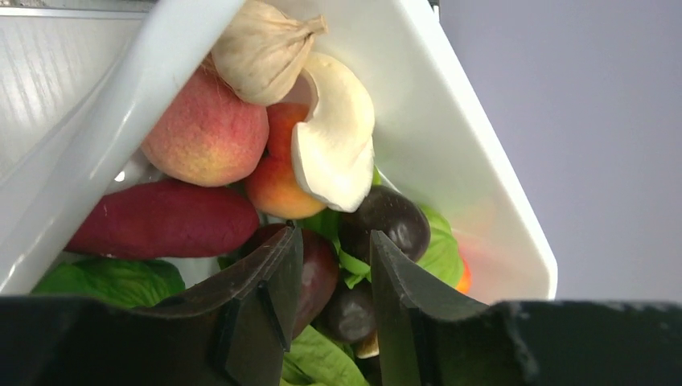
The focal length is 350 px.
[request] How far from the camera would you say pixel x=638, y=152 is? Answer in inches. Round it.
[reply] Approximately 14 in.
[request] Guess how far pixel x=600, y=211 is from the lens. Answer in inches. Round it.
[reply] Approximately 15 in.
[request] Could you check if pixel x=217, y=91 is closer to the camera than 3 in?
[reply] No.
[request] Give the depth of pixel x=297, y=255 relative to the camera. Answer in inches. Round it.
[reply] Approximately 6 in.
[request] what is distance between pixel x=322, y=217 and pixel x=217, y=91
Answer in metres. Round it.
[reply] Approximately 0.12 m.
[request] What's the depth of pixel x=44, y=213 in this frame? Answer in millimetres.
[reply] Approximately 77 mm.
